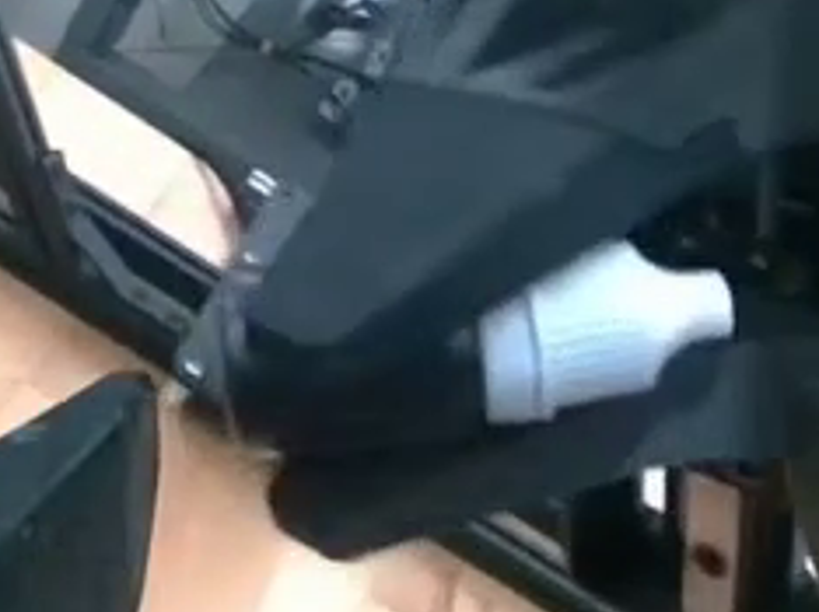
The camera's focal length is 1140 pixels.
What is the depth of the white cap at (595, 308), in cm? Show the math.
True size ≈ 1.4 cm
Edge pixels: (581, 260), (621, 394)
Size in the image = √((621 − 581)² + (394 − 260)²) = 140 px
Depth = focal length × true size ÷ size in the image = 1140 × 1.4 ÷ 140 = 11.4 cm
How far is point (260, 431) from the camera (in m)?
0.104
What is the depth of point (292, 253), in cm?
10.6
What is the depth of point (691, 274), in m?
0.113
